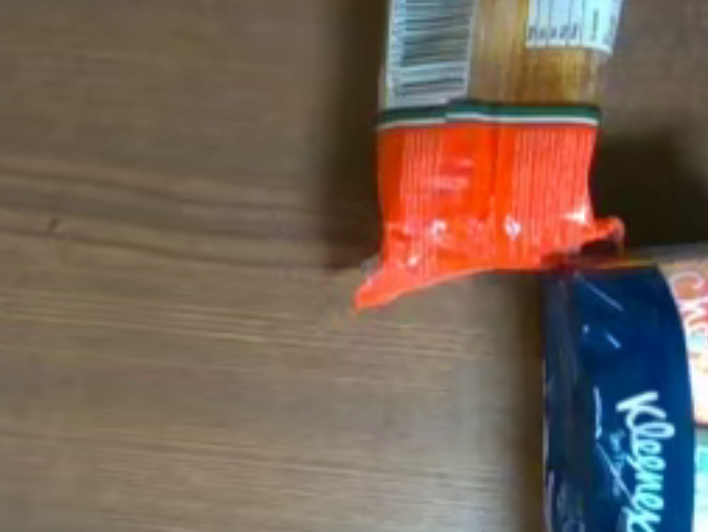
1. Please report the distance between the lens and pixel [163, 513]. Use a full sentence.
Pixel [163, 513] has a depth from the camera of 13.1 in.
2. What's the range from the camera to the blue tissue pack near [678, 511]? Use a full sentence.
The depth of the blue tissue pack near [678, 511] is 10.9 in.
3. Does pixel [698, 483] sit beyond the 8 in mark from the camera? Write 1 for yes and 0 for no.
1
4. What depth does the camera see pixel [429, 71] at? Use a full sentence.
The camera's distance to pixel [429, 71] comes out to 11.1 in.
